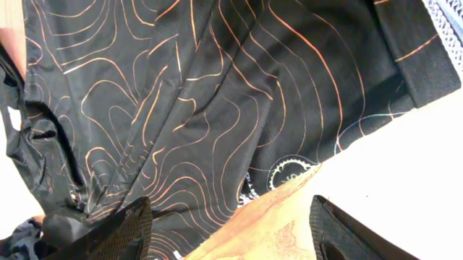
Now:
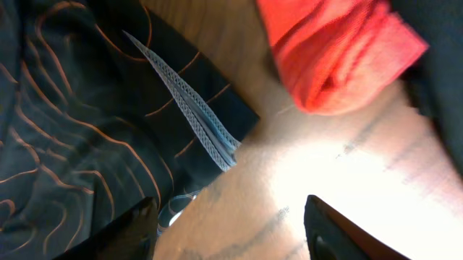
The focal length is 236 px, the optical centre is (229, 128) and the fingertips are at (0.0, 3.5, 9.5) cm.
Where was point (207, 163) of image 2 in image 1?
[438, 72]
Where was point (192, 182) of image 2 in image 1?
[402, 97]
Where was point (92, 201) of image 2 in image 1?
[269, 108]
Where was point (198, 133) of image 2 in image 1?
[441, 31]
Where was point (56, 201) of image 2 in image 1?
[235, 104]
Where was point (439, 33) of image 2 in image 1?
out of view
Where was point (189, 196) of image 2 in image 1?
[389, 116]
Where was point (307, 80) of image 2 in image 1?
out of view
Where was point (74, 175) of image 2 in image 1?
[261, 78]
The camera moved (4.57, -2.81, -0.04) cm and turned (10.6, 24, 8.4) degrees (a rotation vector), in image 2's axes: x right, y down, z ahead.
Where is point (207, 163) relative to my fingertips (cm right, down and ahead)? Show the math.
Match in image 1: (438, 72)
Lens distortion: small
With the camera's turn undone = (438, 72) rotated by (-10.6, -24, -8.4) degrees = (296, 107)
Shift in x = 296 − 207 = 89 px
Pixels from centre = 296 − 229 = 67 px
Depth = (focal length × move right − pixels from centre × move ahead) / shift = (236 × 4.57 − 67 × (-0.04)) / 89 = (1078.52 − (-2.68)) / 89 = 1081.2 / 89 = 12.1 cm
Right of the camera = (x − centre x) × depth / focal length = (207 − 229) × 12.1 / 236 = -1.1 cm
Down from the camera = (y − centre y) × depth / focal length = (163 − 128) × 12.1 / 236 = 1.8 cm
From the fingertips = (right, down, depth) − fingertips = (-1.1, 1.8, 12.1) − (0.0, 3.5, 9.5) = (-1.1, -1.7, 2.6) cm
Between the fingers? no
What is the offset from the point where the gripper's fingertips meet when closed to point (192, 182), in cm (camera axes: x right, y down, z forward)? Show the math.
Match in image 1: (402, 97)
Lens distortion: small
With the camera's turn undone = (402, 97) rotated by (-10.6, -24, -8.4) degrees = (277, 129)
Shift in x = 277 − 192 = 85 px
Pixels from centre = 277 − 229 = 48 px
Depth = (focal length × move right − pixels from centre × move ahead) / shift = (236 × 4.57 − 48 × (-0.04)) / 85 = (1078.52 − (-1.92)) / 85 = 1080.44 / 85 = 12.7 cm
Right of the camera = (x − centre x) × depth / focal length = (192 − 229) × 12.7 / 236 = -2.0 cm
Down from the camera = (y − centre y) × depth / focal length = (182 − 128) × 12.7 / 236 = 2.9 cm
From the fingertips = (right, down, depth) − fingertips = (-2.0, 2.9, 12.7) − (0.0, 3.5, 9.5) = (-2.0, -0.6, 3.2) cm
Between the fingers? no
